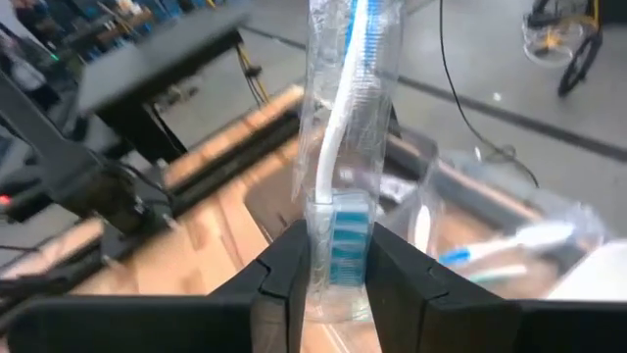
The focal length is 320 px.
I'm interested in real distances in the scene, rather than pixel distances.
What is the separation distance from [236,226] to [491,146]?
142.8cm

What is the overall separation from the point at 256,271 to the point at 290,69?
124.43 inches

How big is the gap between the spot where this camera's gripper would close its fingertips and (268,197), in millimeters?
292

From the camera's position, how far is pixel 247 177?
54.0 centimetres

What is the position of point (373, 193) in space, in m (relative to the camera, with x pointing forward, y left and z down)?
(0.100, -0.020, 0.005)

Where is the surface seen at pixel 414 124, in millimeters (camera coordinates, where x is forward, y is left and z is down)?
(1819, -599, -315)

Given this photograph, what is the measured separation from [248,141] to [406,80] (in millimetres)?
1873

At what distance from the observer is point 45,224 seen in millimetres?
697

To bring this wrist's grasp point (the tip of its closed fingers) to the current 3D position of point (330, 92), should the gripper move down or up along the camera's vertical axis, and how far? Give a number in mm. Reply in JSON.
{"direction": "up", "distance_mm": 44}

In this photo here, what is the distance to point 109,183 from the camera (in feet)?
1.480

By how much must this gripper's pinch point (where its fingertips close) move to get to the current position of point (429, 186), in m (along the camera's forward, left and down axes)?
(0.202, -0.106, -0.011)

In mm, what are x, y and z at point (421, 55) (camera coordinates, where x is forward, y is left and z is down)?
(2345, -826, -917)

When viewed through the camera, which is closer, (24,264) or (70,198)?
(70,198)

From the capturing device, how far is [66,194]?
0.422m

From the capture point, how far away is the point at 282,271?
0.226 ft

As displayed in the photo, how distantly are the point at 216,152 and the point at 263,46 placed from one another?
3.566m

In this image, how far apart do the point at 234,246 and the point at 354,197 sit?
0.371 meters

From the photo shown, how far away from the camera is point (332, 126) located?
0.095m

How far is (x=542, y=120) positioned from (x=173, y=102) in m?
3.425

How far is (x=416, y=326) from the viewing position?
0.063 m

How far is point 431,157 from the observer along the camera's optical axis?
328 mm

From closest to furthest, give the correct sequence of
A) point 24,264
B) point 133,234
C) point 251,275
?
point 251,275 → point 133,234 → point 24,264

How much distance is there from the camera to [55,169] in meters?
0.425

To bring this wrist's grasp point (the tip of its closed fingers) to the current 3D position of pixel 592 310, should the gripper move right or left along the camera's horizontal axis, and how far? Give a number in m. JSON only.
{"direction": "right", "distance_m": 0.019}

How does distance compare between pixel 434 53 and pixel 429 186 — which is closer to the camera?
pixel 429 186

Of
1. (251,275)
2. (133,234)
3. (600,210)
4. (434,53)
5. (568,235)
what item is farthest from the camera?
(434,53)

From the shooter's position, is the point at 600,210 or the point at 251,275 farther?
the point at 600,210
